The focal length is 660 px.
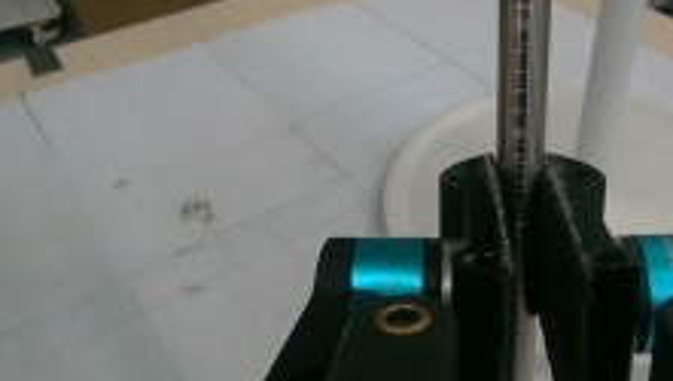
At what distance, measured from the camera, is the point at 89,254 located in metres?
0.351

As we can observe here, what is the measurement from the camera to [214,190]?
37.9 cm

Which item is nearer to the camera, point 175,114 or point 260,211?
point 260,211

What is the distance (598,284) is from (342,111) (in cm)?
36.2

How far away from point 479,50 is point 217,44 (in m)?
0.195

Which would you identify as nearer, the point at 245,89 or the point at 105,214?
the point at 105,214

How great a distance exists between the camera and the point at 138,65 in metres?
0.495

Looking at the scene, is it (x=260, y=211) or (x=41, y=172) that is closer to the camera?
(x=260, y=211)

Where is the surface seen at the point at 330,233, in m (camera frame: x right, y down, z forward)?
(-0.002, 0.022, 0.343)

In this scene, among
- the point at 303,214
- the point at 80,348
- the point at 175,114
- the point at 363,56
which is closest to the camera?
the point at 80,348

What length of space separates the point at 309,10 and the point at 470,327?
498mm

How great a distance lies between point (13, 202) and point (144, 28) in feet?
0.694

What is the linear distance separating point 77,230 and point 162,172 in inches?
2.18

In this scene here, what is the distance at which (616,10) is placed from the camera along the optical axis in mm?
259

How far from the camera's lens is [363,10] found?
540mm

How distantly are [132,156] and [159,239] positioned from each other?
0.258ft

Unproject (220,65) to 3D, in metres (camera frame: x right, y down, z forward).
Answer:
(-0.079, -0.088, 0.486)

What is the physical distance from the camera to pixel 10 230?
371 millimetres

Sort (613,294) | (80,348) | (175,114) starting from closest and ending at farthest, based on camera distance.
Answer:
(613,294), (80,348), (175,114)

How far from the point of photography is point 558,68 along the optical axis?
1.471 feet

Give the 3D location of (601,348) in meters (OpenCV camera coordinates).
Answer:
(0.031, 0.019, 0.074)

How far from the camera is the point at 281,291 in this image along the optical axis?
31.7cm

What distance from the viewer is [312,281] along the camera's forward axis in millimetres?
319
